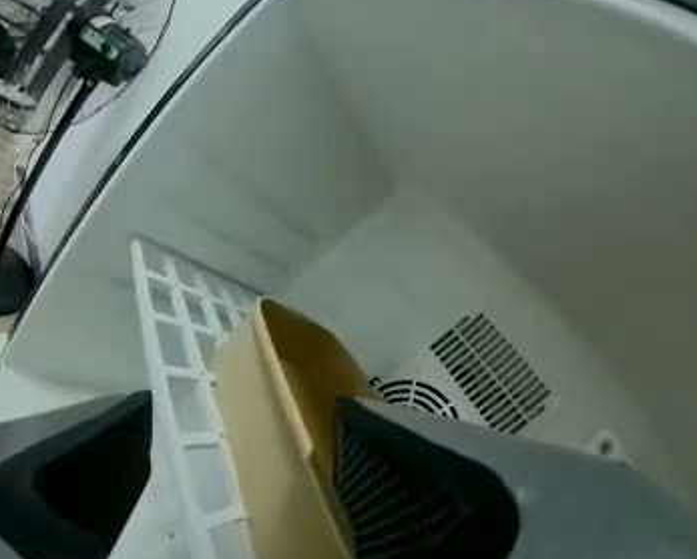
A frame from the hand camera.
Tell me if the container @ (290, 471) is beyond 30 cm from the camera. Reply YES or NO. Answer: NO
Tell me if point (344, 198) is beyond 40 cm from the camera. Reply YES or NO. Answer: NO
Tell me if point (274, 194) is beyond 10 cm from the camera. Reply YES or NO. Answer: YES
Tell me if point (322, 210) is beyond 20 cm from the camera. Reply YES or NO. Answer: YES
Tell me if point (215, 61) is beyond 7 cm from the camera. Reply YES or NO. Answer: YES
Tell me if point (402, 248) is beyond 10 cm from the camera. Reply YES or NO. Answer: YES
